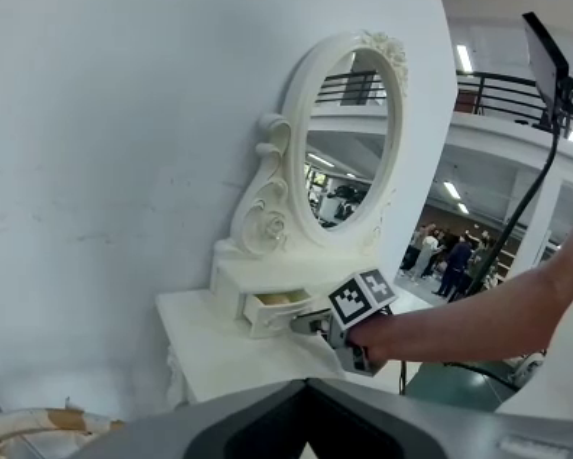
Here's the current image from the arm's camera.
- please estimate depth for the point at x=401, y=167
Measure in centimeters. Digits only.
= 91.6
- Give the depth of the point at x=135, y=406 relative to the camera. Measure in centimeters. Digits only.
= 46.8
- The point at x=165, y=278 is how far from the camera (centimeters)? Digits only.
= 47.4
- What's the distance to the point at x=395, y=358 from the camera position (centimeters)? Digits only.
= 26.2
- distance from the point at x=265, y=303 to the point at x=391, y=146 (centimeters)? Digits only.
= 80.9
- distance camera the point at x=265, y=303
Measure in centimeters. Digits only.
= 45.1
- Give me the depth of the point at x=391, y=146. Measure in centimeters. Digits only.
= 85.8
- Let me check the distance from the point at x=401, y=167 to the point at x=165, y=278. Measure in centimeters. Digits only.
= 99.2
